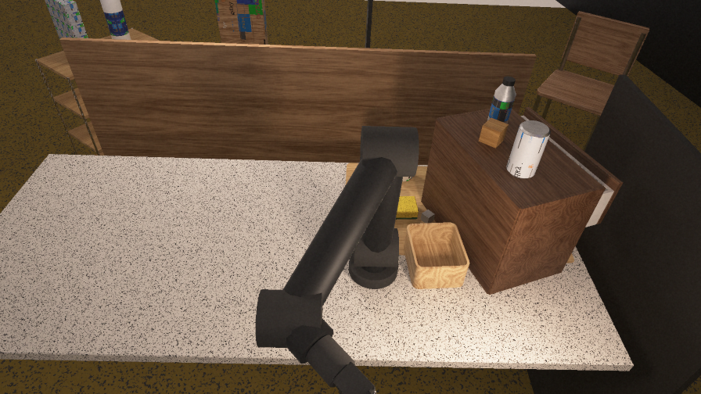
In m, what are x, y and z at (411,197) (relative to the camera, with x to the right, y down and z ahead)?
(0.186, 0.001, 1.427)

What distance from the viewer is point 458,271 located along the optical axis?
117.1 cm

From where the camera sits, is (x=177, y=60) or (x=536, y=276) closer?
(x=536, y=276)

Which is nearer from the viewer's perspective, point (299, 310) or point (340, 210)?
point (299, 310)

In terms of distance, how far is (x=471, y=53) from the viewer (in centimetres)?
167.6

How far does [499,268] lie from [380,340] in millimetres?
336

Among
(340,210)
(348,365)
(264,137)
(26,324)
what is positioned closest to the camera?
(348,365)

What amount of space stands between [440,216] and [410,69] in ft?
2.078

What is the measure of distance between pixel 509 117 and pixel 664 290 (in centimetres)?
58.8

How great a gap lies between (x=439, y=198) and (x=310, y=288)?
0.649 metres

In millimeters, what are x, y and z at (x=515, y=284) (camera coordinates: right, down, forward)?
(433, 230, 1218)

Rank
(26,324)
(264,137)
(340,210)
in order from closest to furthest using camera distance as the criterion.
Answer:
(340,210) → (26,324) → (264,137)

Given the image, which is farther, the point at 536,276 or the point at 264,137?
the point at 264,137

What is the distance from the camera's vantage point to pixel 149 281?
1193 millimetres

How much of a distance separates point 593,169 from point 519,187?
9.86 inches

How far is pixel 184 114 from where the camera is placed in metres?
1.837

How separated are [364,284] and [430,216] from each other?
317mm

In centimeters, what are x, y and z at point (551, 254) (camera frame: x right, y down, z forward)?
(50.8, 14.6, 117.8)

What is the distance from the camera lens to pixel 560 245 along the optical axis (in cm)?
116.4

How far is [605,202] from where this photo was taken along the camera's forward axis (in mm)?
1137

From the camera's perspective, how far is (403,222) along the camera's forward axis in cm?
139.0

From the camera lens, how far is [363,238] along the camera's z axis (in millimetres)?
1134

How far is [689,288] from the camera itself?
3.592 ft
